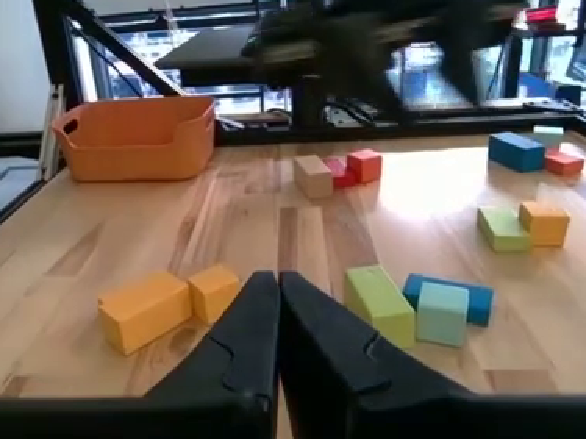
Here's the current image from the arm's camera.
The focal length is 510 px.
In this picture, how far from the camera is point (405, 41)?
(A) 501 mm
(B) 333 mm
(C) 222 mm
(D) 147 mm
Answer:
B
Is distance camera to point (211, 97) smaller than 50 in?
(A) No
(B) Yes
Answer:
B
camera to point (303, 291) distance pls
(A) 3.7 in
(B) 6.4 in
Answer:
A
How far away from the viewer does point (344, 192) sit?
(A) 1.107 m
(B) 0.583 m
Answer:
B
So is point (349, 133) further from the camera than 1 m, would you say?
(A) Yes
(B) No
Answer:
B
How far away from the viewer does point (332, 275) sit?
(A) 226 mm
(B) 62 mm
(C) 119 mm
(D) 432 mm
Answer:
D
